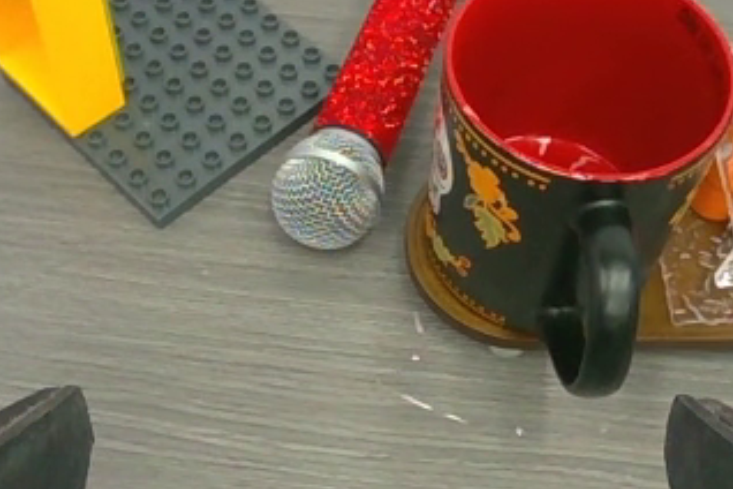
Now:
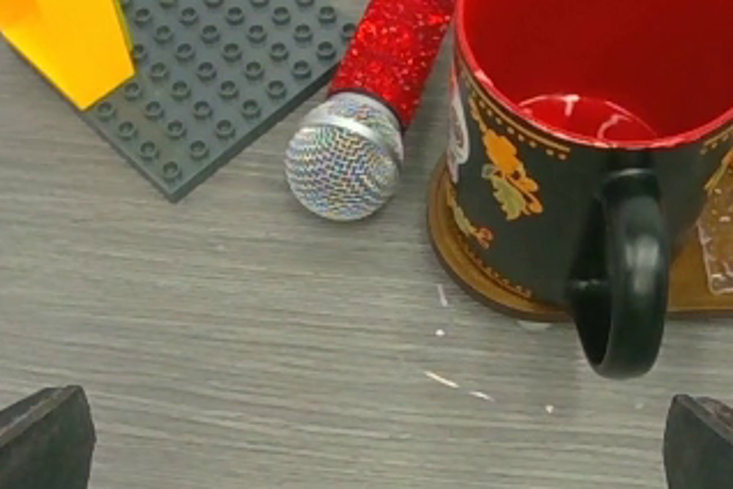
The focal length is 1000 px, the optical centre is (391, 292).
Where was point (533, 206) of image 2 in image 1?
[512, 235]
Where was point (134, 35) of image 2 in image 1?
[127, 68]
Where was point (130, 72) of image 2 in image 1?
[121, 103]
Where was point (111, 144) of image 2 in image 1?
[101, 170]
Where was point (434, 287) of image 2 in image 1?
[411, 314]
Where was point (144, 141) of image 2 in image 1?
[133, 169]
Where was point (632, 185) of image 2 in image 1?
[606, 215]
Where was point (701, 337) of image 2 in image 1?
[662, 367]
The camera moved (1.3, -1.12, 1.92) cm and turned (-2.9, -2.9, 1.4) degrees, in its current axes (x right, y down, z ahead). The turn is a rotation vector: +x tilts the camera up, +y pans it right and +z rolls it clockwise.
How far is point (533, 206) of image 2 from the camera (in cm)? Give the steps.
Match in image 1: (512, 235)
Lens distortion: small
Without the rotation = (512, 235) rotated by (2.9, 2.9, -1.4) degrees = (562, 180)
Shift in x = 562 - 533 = 29 px
Pixels from centre = 562 - 391 = 171 px
Depth = (focal length * move right - pixels from centre * move ahead) / shift = (1000 * 1.3 - 171 * 1.92) / 29 = (1300 - 328.32) / 29 = 971.68 / 29 = 33.5 cm
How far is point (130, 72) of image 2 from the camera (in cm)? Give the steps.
Match in image 1: (121, 103)
Lens distortion: small
Without the rotation = (121, 103) rotated by (2.9, 2.9, -1.4) degrees = (167, 59)
Shift in x = 167 - 130 = 37 px
Pixels from centre = 167 - 391 = -224 px
Depth = (focal length * move right - pixels from centre * move ahead) / shift = (1000 * 1.3 - (-224) * 1.92) / 37 = (1300 - (-430.08)) / 37 = 1730.08 / 37 = 46.8 cm
